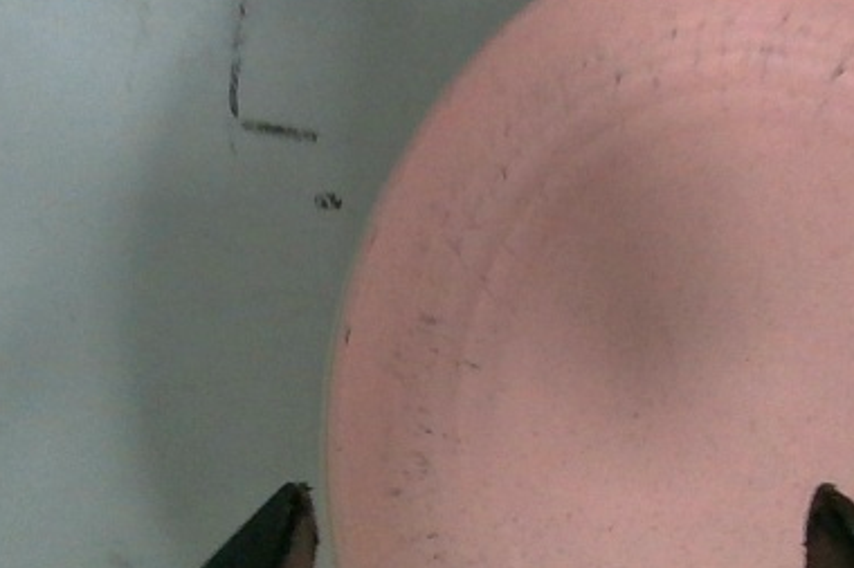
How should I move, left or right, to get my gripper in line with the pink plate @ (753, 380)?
Right.
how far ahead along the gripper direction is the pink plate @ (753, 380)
About 94 millimeters.
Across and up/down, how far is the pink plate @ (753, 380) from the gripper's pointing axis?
Right by 60 millimeters, then down by 51 millimeters.
